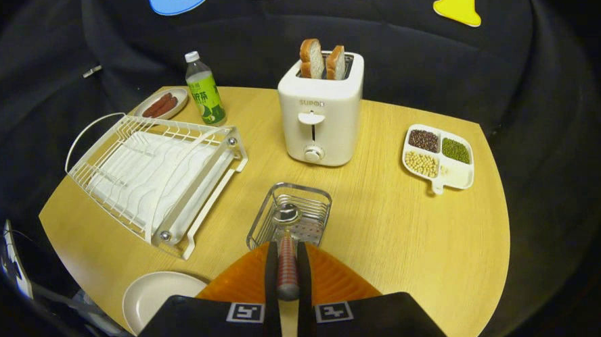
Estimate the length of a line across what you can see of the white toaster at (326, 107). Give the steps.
Physical span ≈ 11.3 cm
Edges: (280, 103), (359, 111)
Apparent span = √((359 − 280)² + (111 − 103)²) = 79 px
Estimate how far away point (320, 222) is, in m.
0.273
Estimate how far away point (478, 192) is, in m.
0.287
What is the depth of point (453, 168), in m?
0.322
